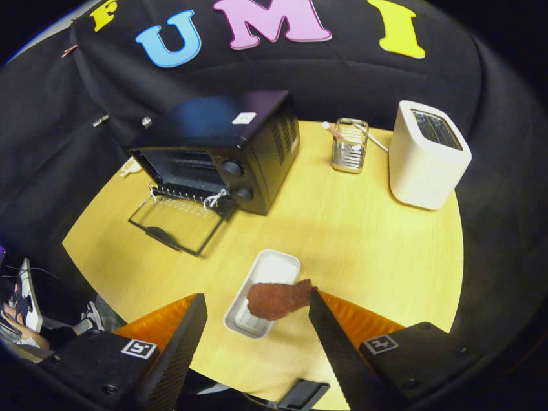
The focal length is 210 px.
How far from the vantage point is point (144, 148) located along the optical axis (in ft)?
1.220

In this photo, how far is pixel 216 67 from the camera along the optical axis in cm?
62.0

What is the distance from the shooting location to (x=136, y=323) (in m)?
0.079

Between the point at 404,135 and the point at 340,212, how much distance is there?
220 mm

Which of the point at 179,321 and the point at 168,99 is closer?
the point at 179,321

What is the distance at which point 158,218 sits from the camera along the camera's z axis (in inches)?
19.37

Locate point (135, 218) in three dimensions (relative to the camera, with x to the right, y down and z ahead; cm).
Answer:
(-39.6, 3.9, 51.4)

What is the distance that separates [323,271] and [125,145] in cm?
129.9

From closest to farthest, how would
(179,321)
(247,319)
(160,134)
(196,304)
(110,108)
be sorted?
(179,321) < (196,304) < (247,319) < (160,134) < (110,108)

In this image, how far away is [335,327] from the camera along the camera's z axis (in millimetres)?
91

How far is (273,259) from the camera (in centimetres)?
34.0

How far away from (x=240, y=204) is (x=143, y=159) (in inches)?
11.37

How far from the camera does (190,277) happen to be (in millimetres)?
365

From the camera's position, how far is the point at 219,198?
42.8 cm

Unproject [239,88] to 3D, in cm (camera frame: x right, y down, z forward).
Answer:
(-12.2, -51.9, 69.5)

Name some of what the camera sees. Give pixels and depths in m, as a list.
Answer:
- white tray [269,269]: 0.335 m
- toaster oven [223,151]: 0.304 m

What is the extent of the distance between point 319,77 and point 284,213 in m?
0.547

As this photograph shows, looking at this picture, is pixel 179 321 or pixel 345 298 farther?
pixel 345 298
